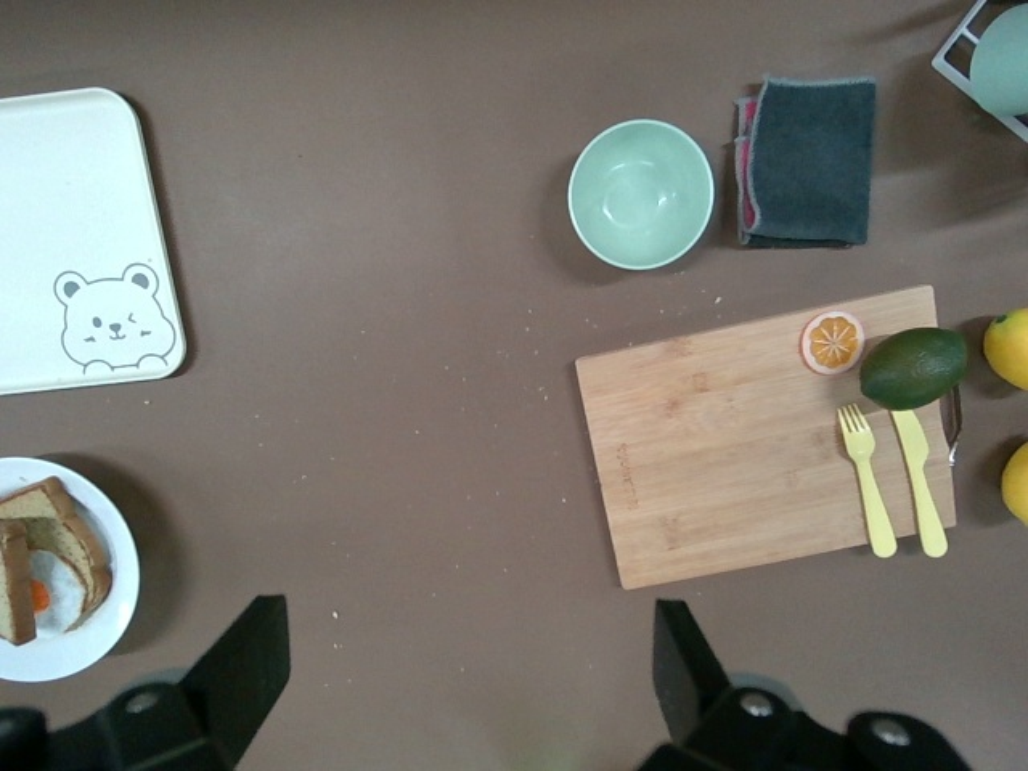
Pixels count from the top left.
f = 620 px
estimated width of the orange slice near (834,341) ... 6 cm.
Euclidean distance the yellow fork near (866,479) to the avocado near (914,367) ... 13 cm.
